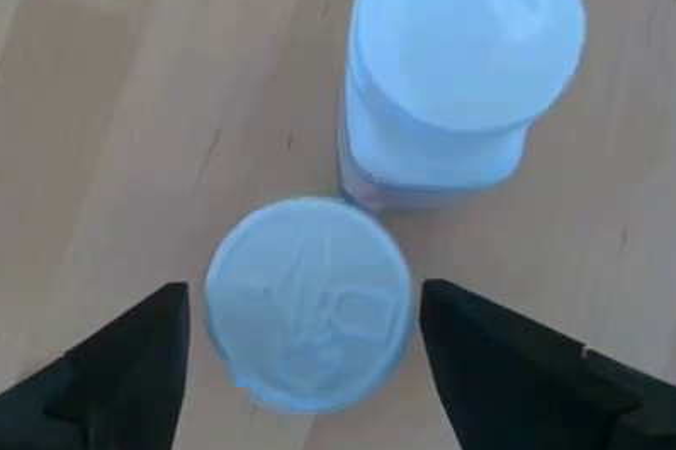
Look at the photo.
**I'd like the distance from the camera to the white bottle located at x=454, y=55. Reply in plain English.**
Around 91 millimetres.

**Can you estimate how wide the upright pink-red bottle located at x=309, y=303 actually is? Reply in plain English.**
Around 36 millimetres, I'd say.

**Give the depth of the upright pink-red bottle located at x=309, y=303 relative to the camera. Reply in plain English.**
Around 96 millimetres.

